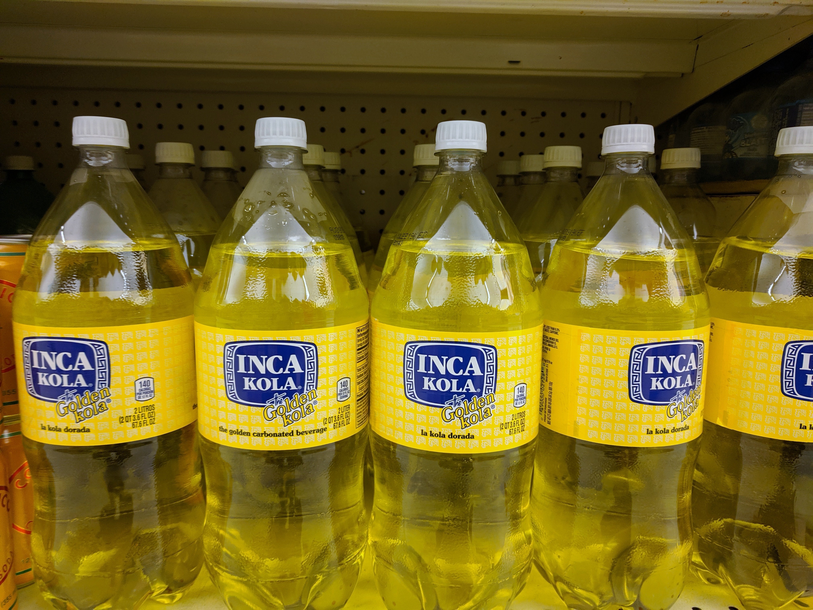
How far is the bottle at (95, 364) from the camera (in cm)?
40.2
